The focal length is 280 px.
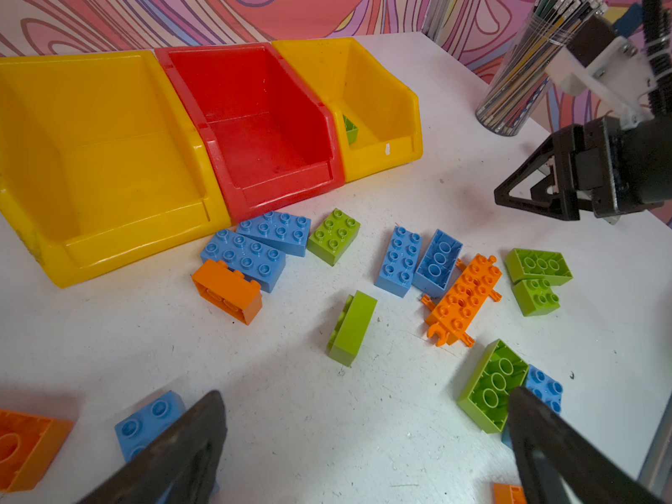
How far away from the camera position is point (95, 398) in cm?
20.5

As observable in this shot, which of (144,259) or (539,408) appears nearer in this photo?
(539,408)

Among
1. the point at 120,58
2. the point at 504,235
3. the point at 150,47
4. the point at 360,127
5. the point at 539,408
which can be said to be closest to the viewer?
the point at 539,408

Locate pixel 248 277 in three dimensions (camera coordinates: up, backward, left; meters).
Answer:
(-0.020, -0.248, 0.073)

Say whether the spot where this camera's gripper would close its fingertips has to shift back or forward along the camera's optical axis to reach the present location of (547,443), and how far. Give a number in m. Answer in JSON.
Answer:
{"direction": "back", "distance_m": 0.028}

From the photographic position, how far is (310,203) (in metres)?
0.323

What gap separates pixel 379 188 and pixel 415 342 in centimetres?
18.1

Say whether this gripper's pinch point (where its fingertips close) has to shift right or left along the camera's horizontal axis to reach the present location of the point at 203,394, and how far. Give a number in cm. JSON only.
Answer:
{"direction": "left", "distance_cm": 10.2}

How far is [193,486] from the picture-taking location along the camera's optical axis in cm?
8.8

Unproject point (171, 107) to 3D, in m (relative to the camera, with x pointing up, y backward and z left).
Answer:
(0.116, -0.255, 0.140)

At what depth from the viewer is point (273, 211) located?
282mm

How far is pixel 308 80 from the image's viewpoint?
388mm

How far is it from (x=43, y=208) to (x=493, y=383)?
1.203 feet

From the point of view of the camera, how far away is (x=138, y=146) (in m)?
0.324

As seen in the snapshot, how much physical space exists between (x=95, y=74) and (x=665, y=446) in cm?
61.0

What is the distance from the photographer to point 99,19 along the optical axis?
41.7cm

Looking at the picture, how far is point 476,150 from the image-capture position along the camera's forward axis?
426 millimetres

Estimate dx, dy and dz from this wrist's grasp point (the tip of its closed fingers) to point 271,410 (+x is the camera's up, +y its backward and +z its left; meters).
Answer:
(-0.059, -0.116, 0.055)

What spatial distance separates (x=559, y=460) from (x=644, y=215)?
0.570m

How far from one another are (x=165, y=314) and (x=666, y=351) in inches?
19.99

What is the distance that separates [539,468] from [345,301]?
0.196 metres

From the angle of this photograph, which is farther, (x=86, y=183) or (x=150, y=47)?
(x=150, y=47)

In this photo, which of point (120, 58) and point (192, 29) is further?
point (192, 29)

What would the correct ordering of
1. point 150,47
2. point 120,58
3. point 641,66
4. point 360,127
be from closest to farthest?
point 641,66
point 120,58
point 360,127
point 150,47

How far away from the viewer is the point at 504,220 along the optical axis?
354 mm

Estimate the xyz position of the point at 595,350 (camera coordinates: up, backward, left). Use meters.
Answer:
(-0.096, -0.272, -0.272)

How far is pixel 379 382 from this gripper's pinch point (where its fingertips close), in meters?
0.147
